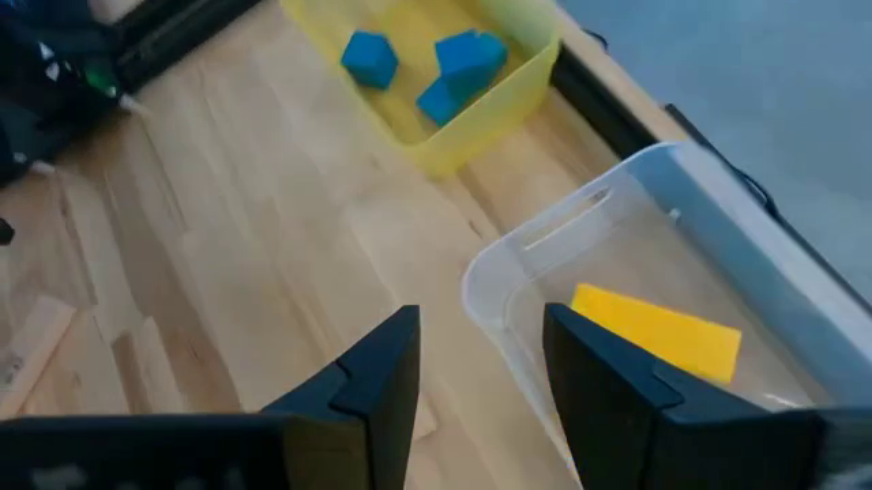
To extend this photo's scene beyond the gripper, continuing away from the yellow block at (688, 340), should I add canvas on the right or left edge?
Options: left | right

left

Suppose a haze effect is added that grows stronger toward the top of the picture; which of the yellow block at (688, 340) or the blue block at (371, 61) looks hazier?
Options: the blue block | the yellow block

the blue block

Which sideways direction, left or right, would not bring the gripper nearer to the blue block at (371, 61) as the camera sees it?
Options: right | left

right

Which way should I push the blue block at (371, 61) to get it farther from the yellow block at (688, 340): left or right, from the camera's view?
Options: left | right

left

